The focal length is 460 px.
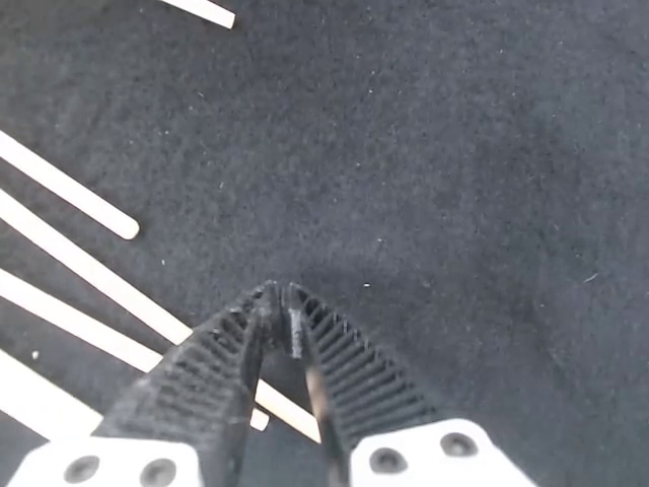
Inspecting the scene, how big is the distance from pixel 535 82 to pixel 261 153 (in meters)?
0.108

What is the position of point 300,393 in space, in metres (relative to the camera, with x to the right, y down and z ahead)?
(-0.013, 0.050, 0.153)

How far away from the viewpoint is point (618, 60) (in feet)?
0.596

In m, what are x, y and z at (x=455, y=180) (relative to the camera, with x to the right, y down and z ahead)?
(0.043, -0.023, 0.166)

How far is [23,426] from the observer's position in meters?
0.136

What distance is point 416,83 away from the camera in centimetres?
16.7

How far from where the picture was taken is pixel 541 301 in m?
0.168

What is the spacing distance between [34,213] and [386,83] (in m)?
0.123

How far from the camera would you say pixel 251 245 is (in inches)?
6.01

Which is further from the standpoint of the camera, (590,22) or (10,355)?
(590,22)

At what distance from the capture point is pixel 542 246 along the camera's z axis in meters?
0.170

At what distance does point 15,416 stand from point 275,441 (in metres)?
0.078

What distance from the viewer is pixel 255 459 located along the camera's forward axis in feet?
0.494

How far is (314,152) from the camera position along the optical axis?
0.159 meters

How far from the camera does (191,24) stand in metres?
0.153

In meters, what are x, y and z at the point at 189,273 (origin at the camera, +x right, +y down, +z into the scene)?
(-0.048, 0.010, 0.148)

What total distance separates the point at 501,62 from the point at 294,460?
161 mm

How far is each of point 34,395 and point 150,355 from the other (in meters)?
0.035

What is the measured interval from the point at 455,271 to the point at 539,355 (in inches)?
1.73
